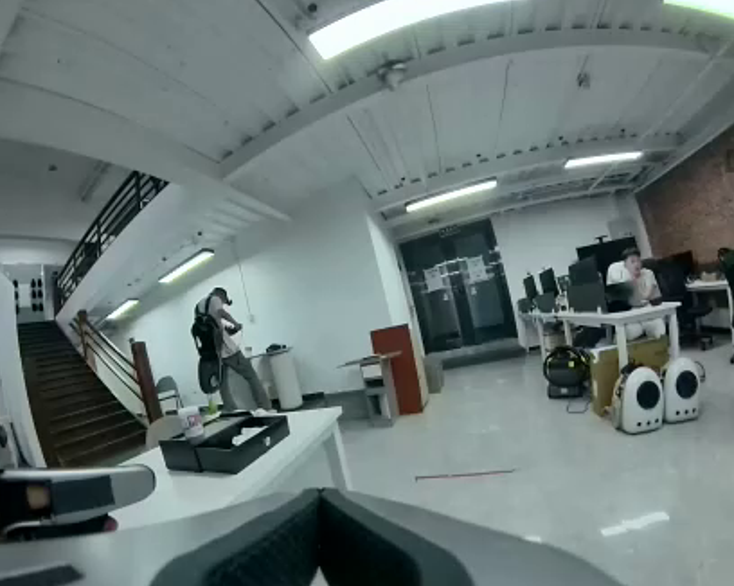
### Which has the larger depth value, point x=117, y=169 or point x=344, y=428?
Point x=117, y=169

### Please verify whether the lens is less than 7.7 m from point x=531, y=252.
Yes

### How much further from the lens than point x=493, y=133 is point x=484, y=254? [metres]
Roughly 2.22 m

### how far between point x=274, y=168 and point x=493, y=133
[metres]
Roughly 2.52 m

